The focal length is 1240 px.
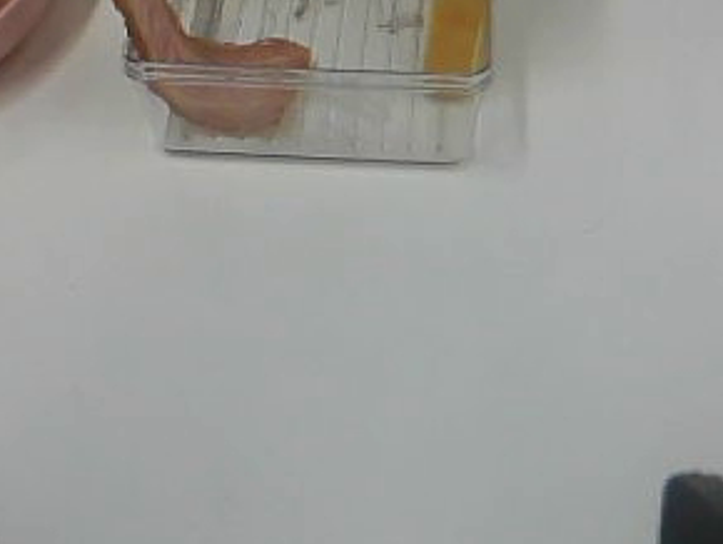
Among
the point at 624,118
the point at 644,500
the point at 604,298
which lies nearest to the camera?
the point at 644,500

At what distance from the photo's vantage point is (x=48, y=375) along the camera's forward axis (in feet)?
1.361

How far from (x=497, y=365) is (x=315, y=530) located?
8.4 centimetres

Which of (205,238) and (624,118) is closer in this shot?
(205,238)

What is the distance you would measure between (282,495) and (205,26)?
8.81 inches

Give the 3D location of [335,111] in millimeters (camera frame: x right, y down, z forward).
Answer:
(-10, -59, 454)

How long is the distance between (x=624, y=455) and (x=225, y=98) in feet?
0.619

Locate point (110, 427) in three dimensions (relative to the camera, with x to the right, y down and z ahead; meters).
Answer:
(-0.081, 0.051, 0.402)

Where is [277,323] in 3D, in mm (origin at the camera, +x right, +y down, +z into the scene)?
(-29, 18, 428)

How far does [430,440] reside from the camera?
398mm

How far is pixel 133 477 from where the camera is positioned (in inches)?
15.39

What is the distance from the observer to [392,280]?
43.9 centimetres

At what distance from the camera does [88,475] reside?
39.2 centimetres

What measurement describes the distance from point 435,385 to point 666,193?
12.1 cm

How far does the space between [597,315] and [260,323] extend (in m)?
0.115

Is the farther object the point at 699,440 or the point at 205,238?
the point at 205,238

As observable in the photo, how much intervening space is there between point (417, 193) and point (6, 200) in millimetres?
155

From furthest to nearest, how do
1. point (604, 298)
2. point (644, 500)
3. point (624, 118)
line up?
point (624, 118)
point (604, 298)
point (644, 500)

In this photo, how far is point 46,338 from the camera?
1.391 ft

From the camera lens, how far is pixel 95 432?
1.316 ft

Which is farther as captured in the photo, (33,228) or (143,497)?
(33,228)

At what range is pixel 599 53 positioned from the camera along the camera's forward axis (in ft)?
1.671

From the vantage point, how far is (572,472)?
0.391m
